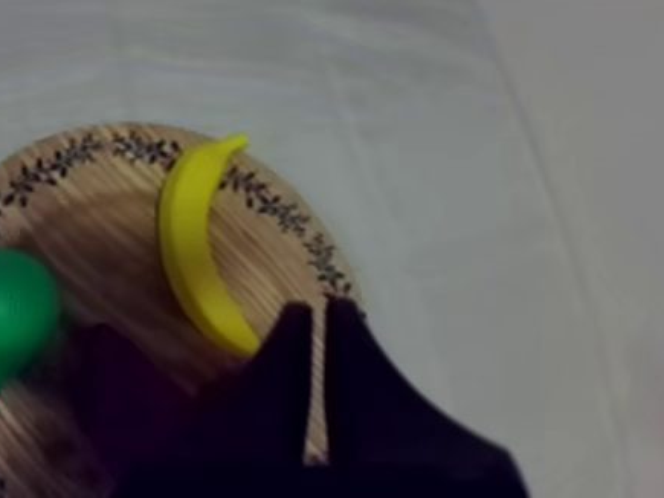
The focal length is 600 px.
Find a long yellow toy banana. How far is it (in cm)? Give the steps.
Pixel: (194, 176)
Opposite edges: (200, 145), (212, 340)
Apparent span = sqrt((212 - 200)^2 + (340 - 145)^2) = 195 px
Real span: about 12.2 cm
Depth = focal length * real span / apparent span = 600 * 12.2 / 195 = 37.5 cm
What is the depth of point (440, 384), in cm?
43.1
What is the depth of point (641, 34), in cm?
45.5
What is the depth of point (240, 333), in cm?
34.6
